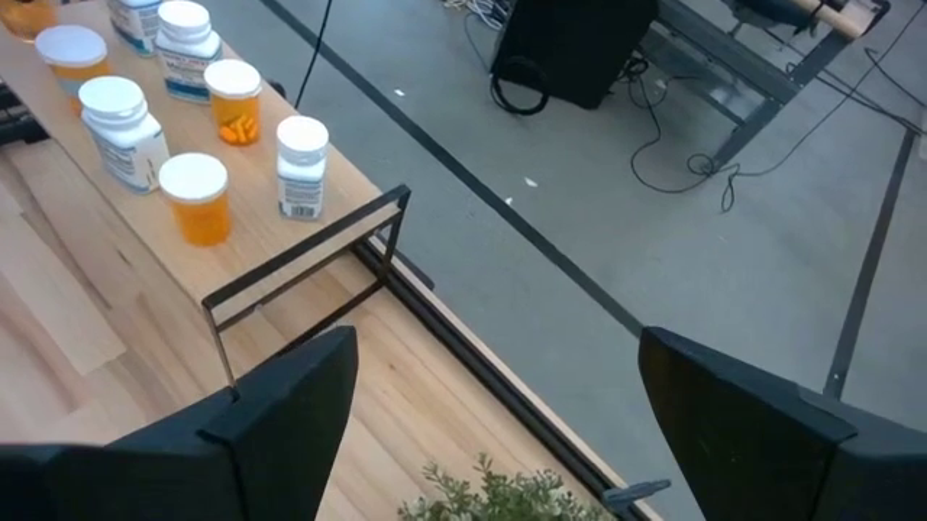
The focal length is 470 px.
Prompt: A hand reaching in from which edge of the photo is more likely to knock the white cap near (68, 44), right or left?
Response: left

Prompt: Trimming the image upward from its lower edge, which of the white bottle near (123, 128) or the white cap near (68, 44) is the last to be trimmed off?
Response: the white cap

